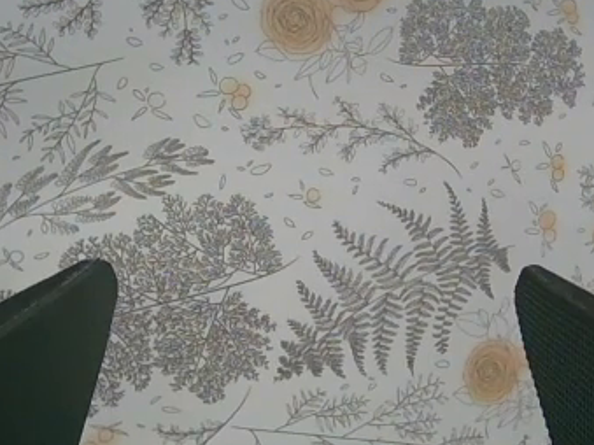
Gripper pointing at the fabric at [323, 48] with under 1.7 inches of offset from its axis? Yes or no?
no
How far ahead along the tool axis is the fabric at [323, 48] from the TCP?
8.2 inches
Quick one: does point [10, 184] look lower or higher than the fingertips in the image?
higher
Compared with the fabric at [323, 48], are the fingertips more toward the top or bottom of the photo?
bottom
